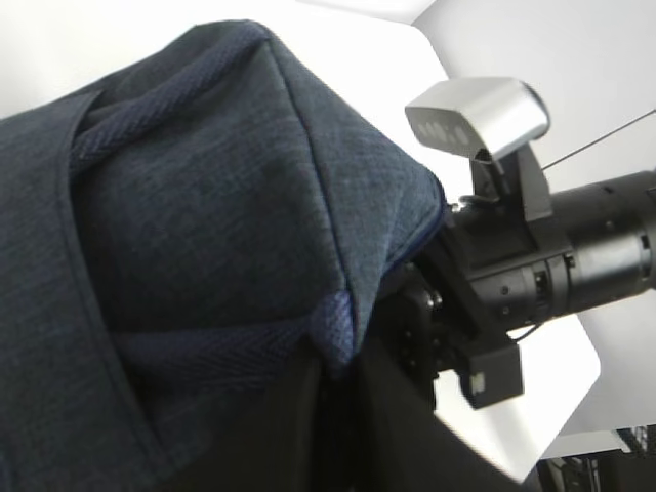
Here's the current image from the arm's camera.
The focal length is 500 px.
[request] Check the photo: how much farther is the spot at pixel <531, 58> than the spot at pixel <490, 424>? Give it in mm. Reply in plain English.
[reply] Relative to the spot at pixel <490, 424>, the spot at pixel <531, 58> is further back by 277 millimeters.
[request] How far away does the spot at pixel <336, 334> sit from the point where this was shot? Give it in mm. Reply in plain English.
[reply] From the look of it, the spot at pixel <336, 334> is 100 millimeters from the camera.
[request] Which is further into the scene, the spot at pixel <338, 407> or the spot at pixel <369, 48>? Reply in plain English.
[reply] Between the spot at pixel <338, 407> and the spot at pixel <369, 48>, the object deeper in the scene is the spot at pixel <369, 48>.
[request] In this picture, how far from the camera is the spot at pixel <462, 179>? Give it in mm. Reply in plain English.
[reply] In camera coordinates, the spot at pixel <462, 179> has a depth of 732 millimeters.
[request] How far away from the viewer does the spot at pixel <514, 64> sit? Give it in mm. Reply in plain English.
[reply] Looking through the camera, the spot at pixel <514, 64> is about 808 millimeters away.
